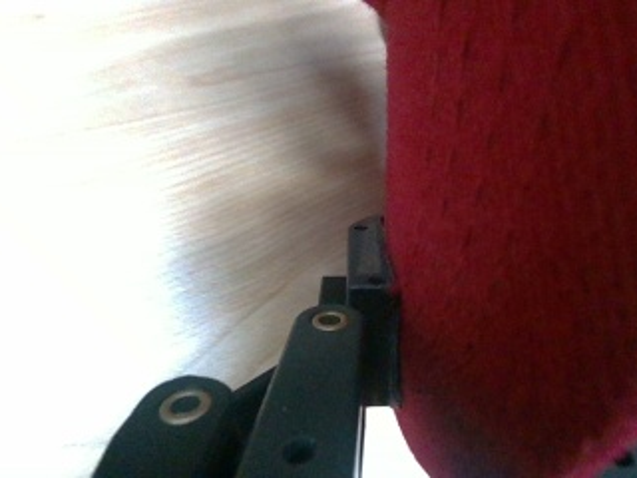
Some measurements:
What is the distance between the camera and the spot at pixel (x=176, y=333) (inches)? 4.9 inches
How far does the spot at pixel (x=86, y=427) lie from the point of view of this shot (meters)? 0.111 meters
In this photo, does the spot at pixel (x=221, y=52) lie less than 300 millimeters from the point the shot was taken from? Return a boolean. true
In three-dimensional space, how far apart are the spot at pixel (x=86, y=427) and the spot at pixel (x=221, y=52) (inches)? 5.7 inches
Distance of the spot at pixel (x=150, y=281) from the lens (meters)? 0.131 meters
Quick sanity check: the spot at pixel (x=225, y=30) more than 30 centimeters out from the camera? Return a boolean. false
